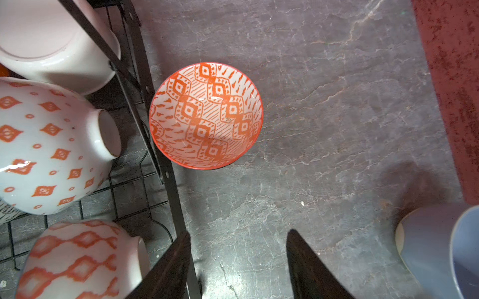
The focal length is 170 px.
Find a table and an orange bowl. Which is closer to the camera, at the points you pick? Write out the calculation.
Table: pixel (337, 129), depth ≈ 26.8 cm
Orange bowl: pixel (206, 115), depth ≈ 22.2 cm
Comparison: 22.2 < 26.8
Closer to the camera: orange bowl
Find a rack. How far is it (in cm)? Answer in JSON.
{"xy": [166, 171], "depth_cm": 17.5}
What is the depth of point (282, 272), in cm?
22.3
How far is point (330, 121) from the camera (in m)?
0.270
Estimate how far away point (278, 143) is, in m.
0.254
